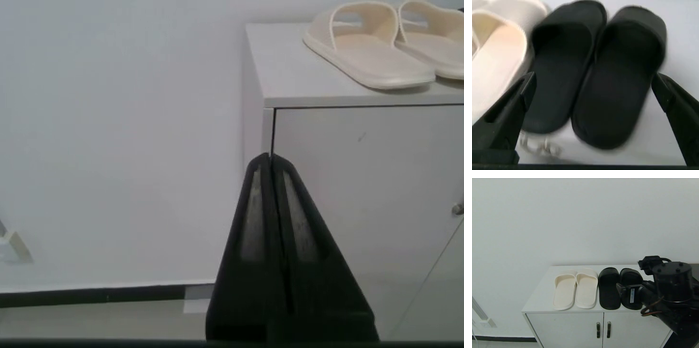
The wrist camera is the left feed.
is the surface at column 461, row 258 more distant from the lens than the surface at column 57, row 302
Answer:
No
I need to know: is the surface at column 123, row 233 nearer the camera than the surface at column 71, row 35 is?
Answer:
No
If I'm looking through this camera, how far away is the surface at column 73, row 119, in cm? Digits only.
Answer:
47.4
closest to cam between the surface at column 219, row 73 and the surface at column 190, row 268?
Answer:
surface at column 219, row 73
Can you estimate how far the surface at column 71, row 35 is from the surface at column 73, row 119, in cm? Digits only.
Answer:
12.0
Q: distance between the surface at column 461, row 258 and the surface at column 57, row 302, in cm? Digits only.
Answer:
77.8
